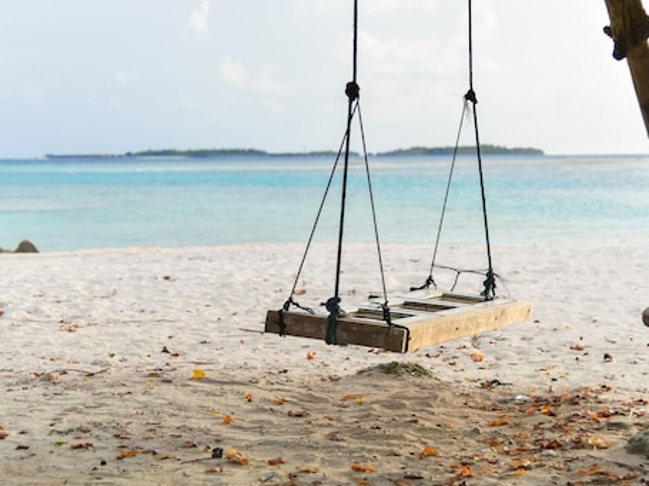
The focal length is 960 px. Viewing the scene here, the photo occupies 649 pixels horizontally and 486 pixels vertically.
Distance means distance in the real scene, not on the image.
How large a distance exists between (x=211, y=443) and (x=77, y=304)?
16.7 ft

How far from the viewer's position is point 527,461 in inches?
180

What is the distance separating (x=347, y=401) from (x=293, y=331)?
1052mm

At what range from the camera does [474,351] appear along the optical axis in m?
7.58

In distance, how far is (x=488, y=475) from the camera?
14.4ft

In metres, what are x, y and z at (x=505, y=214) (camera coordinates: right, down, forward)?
(5.24, -0.82, 27.95)

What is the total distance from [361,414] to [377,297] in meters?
0.68

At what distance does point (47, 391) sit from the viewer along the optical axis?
6.05 meters

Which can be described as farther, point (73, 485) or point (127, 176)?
point (127, 176)

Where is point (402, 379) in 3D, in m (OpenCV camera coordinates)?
(0.50, 0.88, 6.17)

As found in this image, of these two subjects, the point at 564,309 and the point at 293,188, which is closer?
the point at 564,309

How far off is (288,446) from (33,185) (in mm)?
48699

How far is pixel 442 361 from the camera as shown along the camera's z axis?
7.29 meters

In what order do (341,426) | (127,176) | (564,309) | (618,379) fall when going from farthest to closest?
(127,176) → (564,309) → (618,379) → (341,426)

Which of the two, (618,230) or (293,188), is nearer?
(618,230)

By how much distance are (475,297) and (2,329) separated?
4515 mm

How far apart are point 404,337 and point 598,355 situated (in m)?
3.52

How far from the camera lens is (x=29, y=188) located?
4764 centimetres

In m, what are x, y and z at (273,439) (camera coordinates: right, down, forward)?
(-0.27, 1.02, 4.95)

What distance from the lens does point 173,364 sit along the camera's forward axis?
6.97m

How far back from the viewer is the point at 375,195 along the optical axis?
127ft

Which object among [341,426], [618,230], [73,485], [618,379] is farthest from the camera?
[618,230]

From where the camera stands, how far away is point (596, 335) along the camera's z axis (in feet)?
26.7
